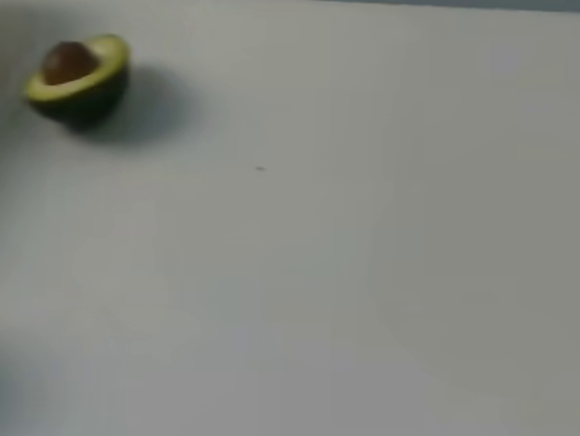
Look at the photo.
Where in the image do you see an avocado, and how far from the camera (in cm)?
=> (80, 78), 55.6 centimetres
